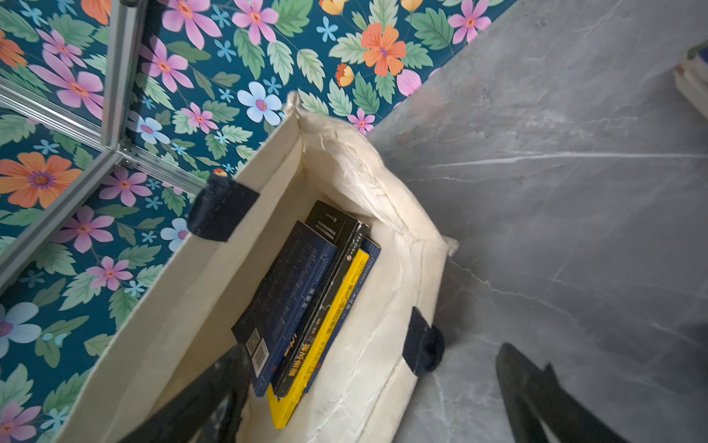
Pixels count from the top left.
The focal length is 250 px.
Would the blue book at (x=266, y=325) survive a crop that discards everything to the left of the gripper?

no

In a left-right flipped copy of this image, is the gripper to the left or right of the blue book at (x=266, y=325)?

left

